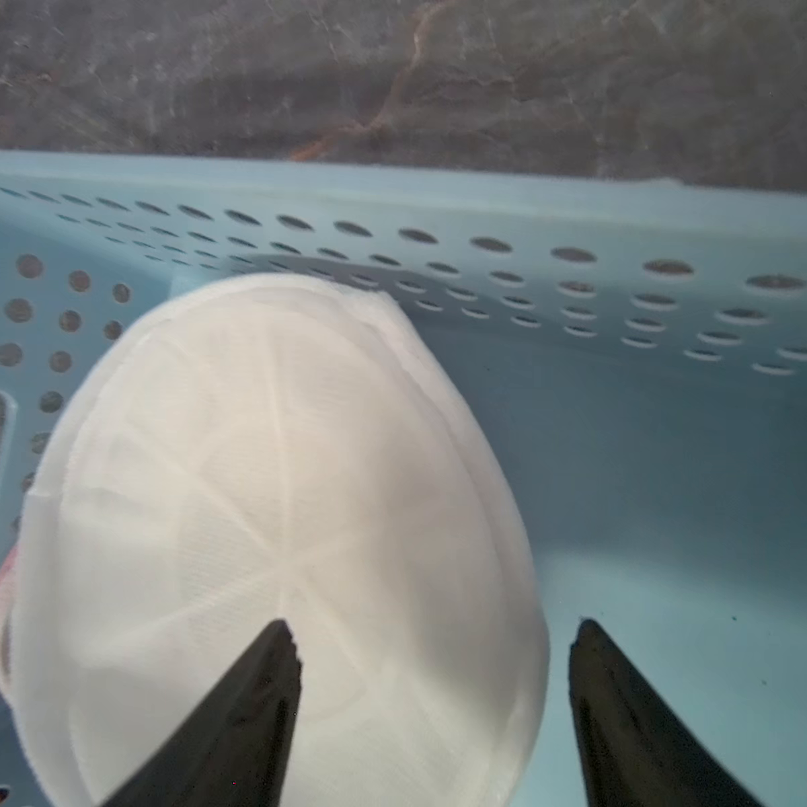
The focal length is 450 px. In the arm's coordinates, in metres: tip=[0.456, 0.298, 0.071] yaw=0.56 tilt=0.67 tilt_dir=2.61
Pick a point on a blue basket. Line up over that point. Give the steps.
Blue basket: at (687, 210)
Where the gripper would land: (487, 583)
Gap right in the image ≈ 0.046 m
Gap up in the image ≈ 0.070 m
Image right, in the arm's axes = (cos(yaw), sin(yaw)) = (cos(0.56), sin(0.56)) = (0.847, 0.531)
Image up, in the arm's axes = (-sin(yaw), cos(yaw)) = (-0.531, 0.847)
Move = gap right · image right + gap up · image up = 0.046 · (0.847, 0.531) + 0.070 · (-0.531, 0.847) = (0.002, 0.084) m
Goal = tip + move = (0.456, 0.298) + (0.002, 0.084) = (0.458, 0.382) m
Distance to move = √(0.002² + 0.084²) = 0.084 m
Lined up before moving (within 0.02 m)? 0.084 ≥ 0.02, so no
